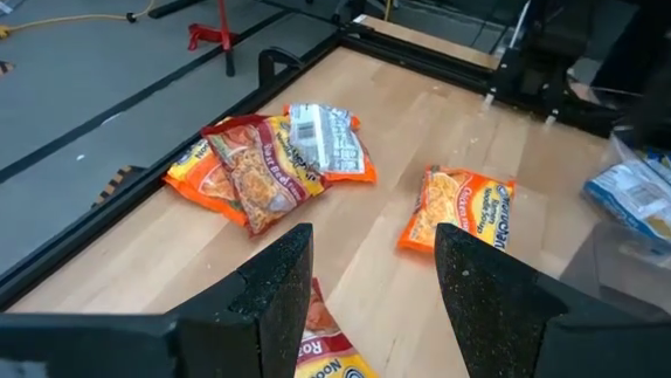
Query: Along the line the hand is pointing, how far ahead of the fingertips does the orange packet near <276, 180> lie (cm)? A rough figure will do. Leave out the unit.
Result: 29
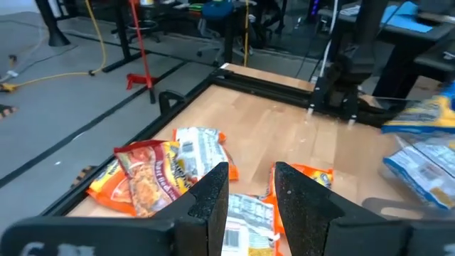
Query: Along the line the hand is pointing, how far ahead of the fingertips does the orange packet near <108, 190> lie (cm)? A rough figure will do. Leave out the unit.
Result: 22
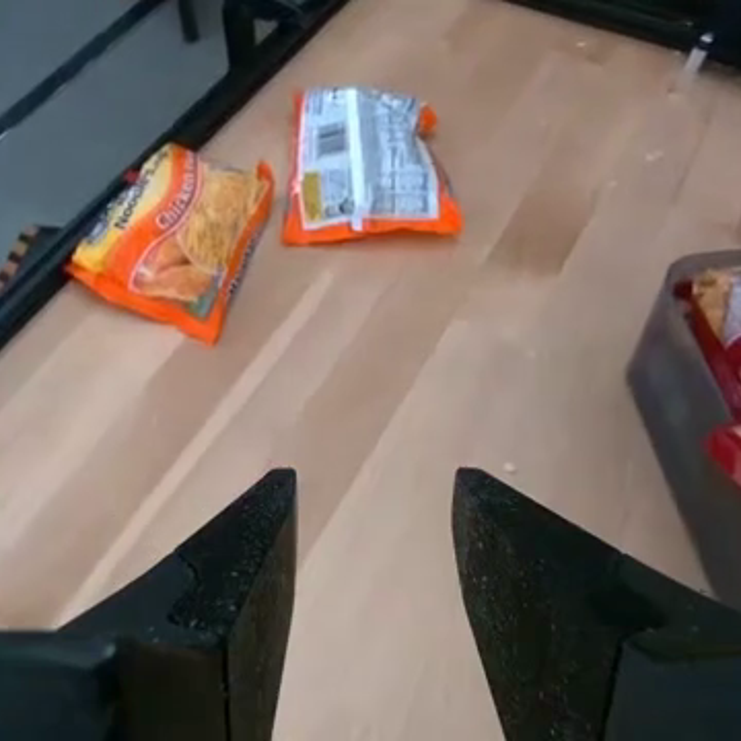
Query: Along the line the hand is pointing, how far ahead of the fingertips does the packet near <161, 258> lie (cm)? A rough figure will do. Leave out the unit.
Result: 33
